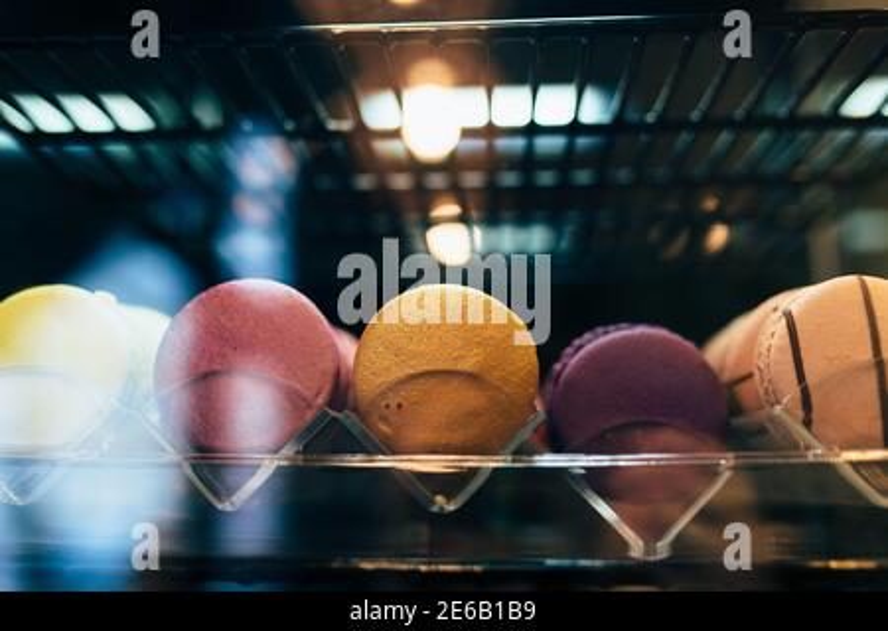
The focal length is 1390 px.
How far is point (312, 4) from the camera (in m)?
0.388
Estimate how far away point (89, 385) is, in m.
0.346
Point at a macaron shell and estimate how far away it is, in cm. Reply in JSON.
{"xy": [448, 363], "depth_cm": 34.0}
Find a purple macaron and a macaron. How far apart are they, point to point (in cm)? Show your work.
Purple macaron: pixel (632, 387), depth ≈ 35.5 cm
Macaron: pixel (245, 369), depth ≈ 34.1 cm
Difference in the image plane ≈ 9.7 cm
Depth difference = 35.5 - 34.1 = 1.4 cm
Straight-line distance = √(difference in the image plane² + depth difference²) = √(9.7² + 1.4²) = 9.8 cm
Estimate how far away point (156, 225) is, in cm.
49.1
